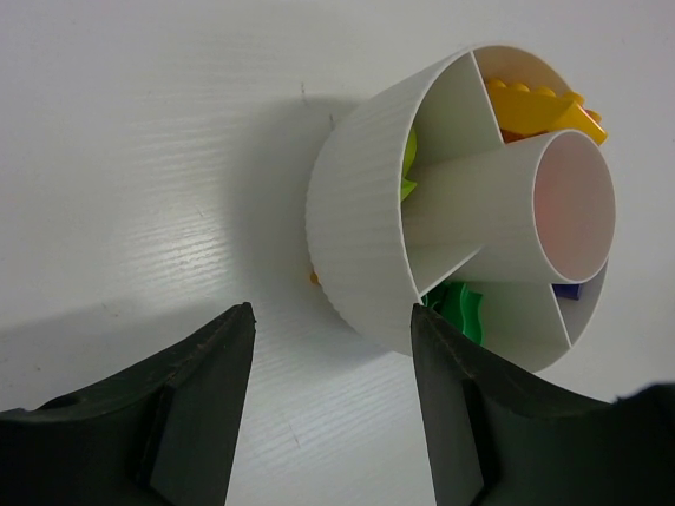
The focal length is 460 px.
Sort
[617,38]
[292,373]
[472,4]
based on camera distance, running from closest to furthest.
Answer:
[292,373], [472,4], [617,38]

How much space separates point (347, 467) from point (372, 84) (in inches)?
8.85

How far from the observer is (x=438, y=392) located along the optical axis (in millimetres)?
105

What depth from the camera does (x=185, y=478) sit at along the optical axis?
9.0cm

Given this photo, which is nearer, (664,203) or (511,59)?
(511,59)

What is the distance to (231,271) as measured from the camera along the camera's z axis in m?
0.23

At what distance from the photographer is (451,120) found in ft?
0.69

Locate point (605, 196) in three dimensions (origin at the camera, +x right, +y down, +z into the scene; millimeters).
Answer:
(120, -25, 202)

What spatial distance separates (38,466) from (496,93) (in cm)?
22.8

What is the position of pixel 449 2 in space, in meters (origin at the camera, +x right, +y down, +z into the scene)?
(0.076, -0.171, 0.315)

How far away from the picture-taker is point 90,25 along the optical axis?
0.656 feet

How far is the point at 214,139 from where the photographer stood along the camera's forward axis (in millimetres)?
227

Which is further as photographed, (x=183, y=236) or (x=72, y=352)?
(x=183, y=236)

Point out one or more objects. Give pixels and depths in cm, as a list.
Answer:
- dish wall (359, 236): 18.6 cm

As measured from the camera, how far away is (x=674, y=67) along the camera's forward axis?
50.3cm

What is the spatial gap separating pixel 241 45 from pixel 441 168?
11.8 centimetres

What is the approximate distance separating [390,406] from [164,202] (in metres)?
0.17

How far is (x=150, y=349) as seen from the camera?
0.21 m
